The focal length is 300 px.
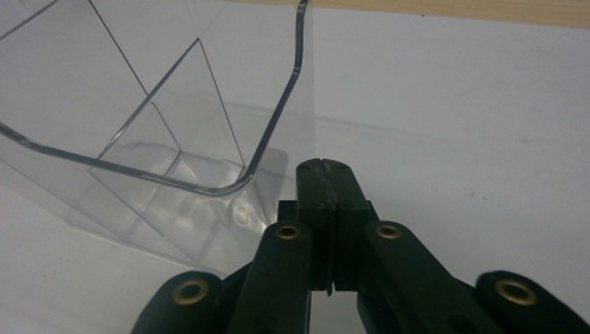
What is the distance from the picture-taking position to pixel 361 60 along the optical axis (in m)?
0.222

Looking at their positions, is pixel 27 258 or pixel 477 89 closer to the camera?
pixel 27 258

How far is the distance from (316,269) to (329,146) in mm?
105

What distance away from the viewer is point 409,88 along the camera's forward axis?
20.1cm

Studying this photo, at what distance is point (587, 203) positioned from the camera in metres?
0.146

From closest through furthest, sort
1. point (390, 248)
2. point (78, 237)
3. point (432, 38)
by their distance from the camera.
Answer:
point (390, 248)
point (78, 237)
point (432, 38)

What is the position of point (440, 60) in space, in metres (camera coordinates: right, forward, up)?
(0.106, 0.217, 0.077)

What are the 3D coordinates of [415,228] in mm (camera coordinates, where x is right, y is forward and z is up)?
(58, 143, -29)

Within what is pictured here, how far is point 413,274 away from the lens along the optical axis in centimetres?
5.7

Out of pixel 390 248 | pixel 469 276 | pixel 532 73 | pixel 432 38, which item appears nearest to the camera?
pixel 390 248

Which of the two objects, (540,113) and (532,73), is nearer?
(540,113)

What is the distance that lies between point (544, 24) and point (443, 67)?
0.124 m

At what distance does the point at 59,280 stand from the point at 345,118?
6.70 inches

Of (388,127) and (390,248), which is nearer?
(390,248)

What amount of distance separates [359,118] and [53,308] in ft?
0.594

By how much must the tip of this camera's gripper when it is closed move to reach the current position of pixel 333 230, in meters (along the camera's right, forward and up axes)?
(0.001, -0.033, -0.008)

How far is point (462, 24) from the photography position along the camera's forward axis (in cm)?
24.2

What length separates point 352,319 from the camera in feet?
0.399

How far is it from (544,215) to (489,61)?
0.121 m

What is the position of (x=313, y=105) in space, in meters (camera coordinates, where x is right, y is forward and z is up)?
(0.013, 0.193, 0.040)

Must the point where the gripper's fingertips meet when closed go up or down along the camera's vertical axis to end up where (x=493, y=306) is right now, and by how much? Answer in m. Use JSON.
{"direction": "down", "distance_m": 0.017}

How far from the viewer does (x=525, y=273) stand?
12.9cm

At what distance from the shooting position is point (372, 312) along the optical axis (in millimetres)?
70

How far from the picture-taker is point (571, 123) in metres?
0.176

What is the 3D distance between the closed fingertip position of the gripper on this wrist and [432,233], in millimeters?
67

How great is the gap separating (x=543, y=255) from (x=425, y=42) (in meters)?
0.167

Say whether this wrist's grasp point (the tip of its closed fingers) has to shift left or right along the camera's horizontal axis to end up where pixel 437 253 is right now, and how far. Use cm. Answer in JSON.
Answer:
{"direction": "right", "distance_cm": 5.6}
